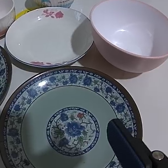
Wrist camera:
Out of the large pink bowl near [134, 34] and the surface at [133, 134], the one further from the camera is the large pink bowl near [134, 34].
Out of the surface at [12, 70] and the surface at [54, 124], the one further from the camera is the surface at [12, 70].
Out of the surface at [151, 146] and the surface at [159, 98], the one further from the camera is the surface at [159, 98].
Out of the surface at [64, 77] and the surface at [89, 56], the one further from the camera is the surface at [89, 56].
